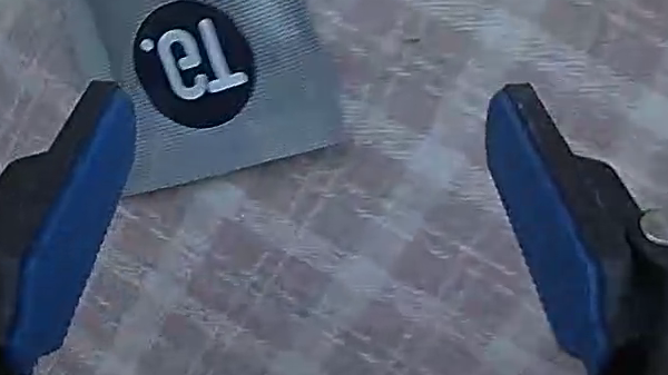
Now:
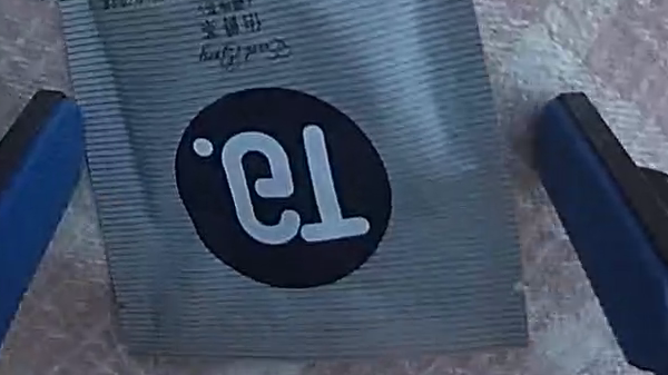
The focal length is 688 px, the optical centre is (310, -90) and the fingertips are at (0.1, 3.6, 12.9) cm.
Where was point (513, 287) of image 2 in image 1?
[335, 98]
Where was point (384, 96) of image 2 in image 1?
out of view
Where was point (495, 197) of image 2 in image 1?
[311, 48]
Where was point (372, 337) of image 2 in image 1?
[262, 148]
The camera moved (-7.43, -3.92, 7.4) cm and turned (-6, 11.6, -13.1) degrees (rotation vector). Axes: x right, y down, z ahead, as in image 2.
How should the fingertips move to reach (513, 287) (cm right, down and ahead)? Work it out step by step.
Same point in image 1: (335, 98)
Lens distortion: too large to triangulate
Depth by eye ≈ 11.3 cm
Right of the camera ≈ 3.9 cm
Down from the camera ≈ 7.2 cm
From the fingertips = (right, down, depth) − fingertips = (3.9, 7.2, 11.3) − (0.1, 3.6, 12.9) = (3.8, 3.6, -1.6) cm
Between the fingers? no
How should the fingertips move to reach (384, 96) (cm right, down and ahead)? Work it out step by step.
Same point in image 1: out of view, so can't triangulate
Depth by eye ≈ 12.1 cm
Right of the camera = (x − centre x) × depth / focal length = (384 − 310) × 12.1 / 688 = 1.3 cm
Down from the camera = (y − centre y) × depth / focal length = (96 − (-90)) × 12.1 / 688 = 3.3 cm
From the fingertips = (right, down, depth) − fingertips = (1.3, 3.3, 12.1) − (0.1, 3.6, 12.9) = (1.2, -0.3, -0.8) cm
Between the fingers? yes
